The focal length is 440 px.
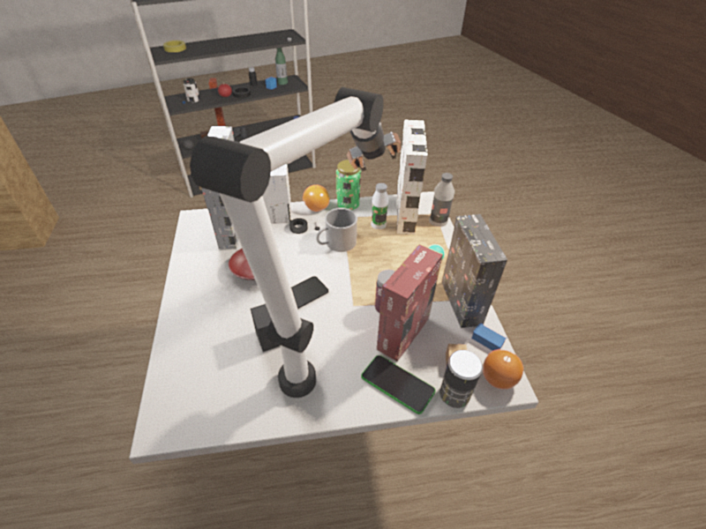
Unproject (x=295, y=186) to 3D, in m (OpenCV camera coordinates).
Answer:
(-0.366, -0.494, 2.776)

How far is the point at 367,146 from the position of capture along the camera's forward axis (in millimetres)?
835

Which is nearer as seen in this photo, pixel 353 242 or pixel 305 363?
pixel 305 363

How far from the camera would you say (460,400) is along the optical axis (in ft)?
2.917

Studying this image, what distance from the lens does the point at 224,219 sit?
3.851 ft

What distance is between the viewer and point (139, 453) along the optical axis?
840mm

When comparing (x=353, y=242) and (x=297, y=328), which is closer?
(x=297, y=328)

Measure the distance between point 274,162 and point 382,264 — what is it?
0.713m

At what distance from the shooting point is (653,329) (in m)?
2.015

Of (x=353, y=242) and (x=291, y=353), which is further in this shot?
(x=353, y=242)

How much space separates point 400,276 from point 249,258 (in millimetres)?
362

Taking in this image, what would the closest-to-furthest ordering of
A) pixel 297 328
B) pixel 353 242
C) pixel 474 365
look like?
pixel 297 328
pixel 474 365
pixel 353 242

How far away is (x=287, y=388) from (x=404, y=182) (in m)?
0.614

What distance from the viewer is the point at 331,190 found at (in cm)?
274.8

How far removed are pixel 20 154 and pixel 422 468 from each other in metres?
2.398

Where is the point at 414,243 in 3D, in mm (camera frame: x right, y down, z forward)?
(179, -60, 1278)

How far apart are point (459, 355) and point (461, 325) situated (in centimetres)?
20.0

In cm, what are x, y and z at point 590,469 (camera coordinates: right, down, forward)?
(84.8, 73.2, 156.5)

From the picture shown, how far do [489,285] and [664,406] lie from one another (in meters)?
1.326

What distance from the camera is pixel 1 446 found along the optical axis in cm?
159.1

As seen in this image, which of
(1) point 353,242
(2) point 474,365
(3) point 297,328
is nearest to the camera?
(3) point 297,328

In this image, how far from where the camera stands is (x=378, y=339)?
983 millimetres

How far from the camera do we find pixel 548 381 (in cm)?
181.5
